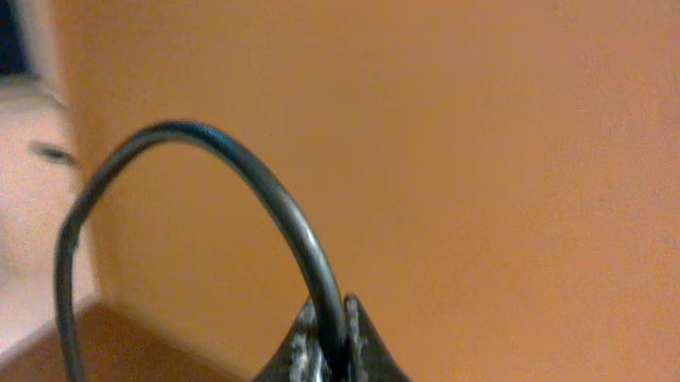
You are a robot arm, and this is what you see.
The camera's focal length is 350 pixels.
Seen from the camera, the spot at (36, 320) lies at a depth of 0.558 m.
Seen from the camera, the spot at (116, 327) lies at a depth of 0.624 m.
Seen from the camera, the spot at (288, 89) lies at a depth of 0.350 m.
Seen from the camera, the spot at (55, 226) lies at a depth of 0.523 m.
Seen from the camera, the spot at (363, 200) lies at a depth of 0.362 m.
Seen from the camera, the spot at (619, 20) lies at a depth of 0.231 m.
